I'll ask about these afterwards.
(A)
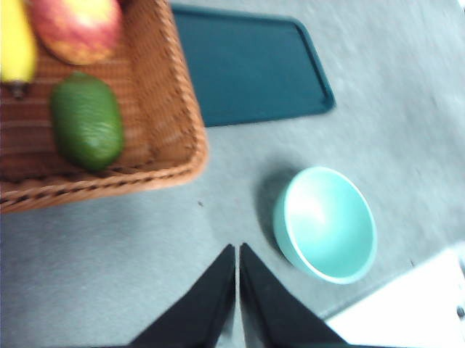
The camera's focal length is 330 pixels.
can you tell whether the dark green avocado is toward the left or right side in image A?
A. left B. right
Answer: A
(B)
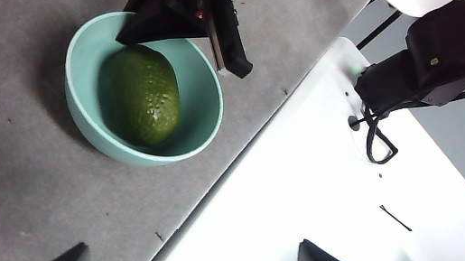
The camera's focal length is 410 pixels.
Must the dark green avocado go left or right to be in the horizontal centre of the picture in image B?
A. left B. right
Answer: B
